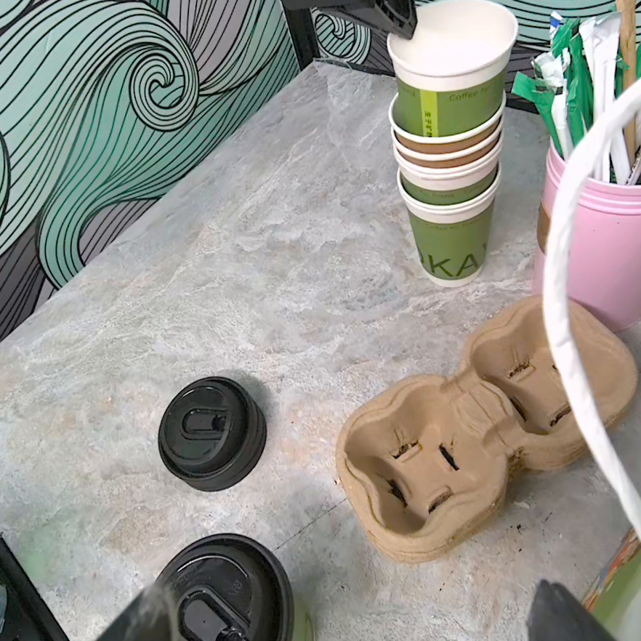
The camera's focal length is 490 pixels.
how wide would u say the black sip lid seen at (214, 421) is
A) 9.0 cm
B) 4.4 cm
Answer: A)
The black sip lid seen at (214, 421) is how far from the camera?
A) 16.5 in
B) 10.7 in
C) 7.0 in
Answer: A)
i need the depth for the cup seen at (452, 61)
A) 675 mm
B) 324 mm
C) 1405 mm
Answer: B)
